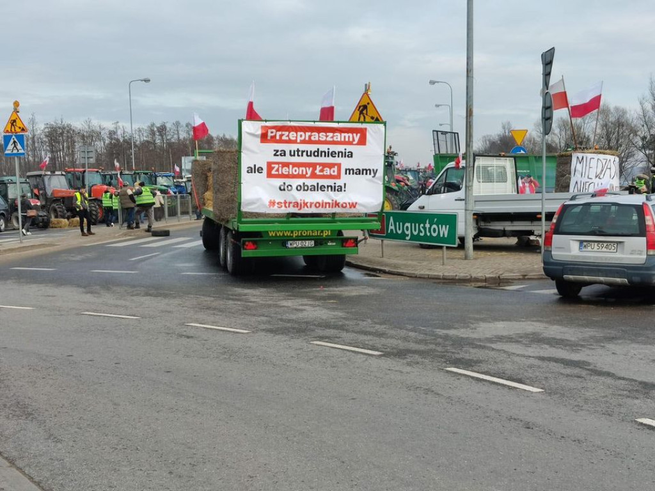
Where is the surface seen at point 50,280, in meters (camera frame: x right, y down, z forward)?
(-5.28, 0.66, 13.80)

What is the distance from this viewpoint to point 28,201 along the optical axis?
3034 centimetres

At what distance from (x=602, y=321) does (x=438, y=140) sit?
24.5m

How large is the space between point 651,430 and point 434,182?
14801 millimetres

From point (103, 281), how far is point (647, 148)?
201 ft

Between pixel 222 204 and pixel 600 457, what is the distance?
10.2 m

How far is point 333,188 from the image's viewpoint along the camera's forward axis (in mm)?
13773

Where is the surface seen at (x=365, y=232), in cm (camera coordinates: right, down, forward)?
(90, -31, 1722)

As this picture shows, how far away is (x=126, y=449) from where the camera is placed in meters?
4.69

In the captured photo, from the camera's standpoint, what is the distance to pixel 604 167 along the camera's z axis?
18500 millimetres

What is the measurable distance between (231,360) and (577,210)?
6.24 m

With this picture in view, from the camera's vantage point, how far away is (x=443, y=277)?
13750mm

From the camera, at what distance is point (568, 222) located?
10.8 m

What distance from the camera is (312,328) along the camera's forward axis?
8758mm

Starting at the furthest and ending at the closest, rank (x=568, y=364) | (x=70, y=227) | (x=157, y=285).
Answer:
(x=70, y=227) → (x=157, y=285) → (x=568, y=364)

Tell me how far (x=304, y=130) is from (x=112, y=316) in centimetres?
544

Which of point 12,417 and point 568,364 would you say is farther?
point 568,364

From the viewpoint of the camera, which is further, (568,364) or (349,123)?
(349,123)

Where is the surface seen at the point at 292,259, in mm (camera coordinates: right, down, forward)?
(-840, 331, 17484)

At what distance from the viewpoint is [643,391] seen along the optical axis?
5.91 metres

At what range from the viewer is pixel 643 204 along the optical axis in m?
10.4

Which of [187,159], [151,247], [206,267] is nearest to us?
[206,267]
